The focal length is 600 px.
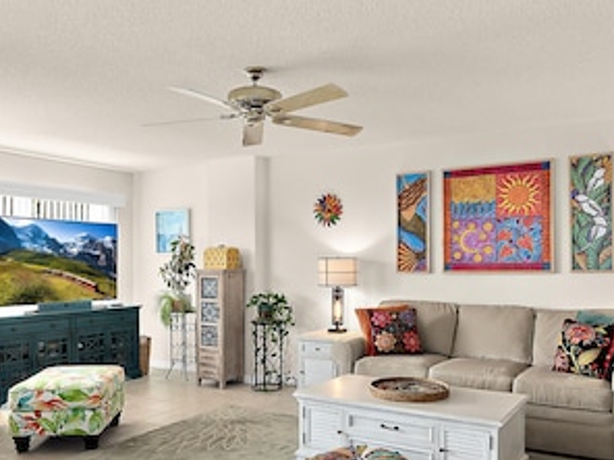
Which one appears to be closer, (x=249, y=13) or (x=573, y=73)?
(x=249, y=13)

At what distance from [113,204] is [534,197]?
181 inches

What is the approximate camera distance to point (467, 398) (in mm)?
3327

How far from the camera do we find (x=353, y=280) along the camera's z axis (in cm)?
542

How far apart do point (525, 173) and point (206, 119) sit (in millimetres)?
2616

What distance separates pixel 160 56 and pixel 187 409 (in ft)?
9.79

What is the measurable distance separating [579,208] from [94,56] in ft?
12.1

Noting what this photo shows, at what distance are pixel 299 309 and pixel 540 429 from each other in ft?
9.24

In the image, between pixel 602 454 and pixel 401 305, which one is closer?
pixel 602 454

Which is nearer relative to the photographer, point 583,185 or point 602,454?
point 602,454

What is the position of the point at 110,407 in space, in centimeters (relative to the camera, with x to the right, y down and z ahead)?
(-136, 124, 408)

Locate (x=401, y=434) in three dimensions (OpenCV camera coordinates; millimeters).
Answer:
(515, 1118, 3167)

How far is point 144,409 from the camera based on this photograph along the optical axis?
4982 mm

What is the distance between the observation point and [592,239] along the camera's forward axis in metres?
4.66

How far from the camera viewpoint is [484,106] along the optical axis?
14.1ft

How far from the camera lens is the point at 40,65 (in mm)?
3437

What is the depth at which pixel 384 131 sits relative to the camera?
5.08 meters

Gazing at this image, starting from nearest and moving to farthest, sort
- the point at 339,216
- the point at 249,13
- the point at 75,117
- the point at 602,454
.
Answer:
1. the point at 249,13
2. the point at 602,454
3. the point at 75,117
4. the point at 339,216

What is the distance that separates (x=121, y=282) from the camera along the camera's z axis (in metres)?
7.10

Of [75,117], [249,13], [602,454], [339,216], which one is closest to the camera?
[249,13]

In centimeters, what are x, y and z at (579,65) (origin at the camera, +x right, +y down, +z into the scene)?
(154, -92, 345)

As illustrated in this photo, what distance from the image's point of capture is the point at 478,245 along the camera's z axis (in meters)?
5.16

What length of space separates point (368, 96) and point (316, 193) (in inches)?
82.6
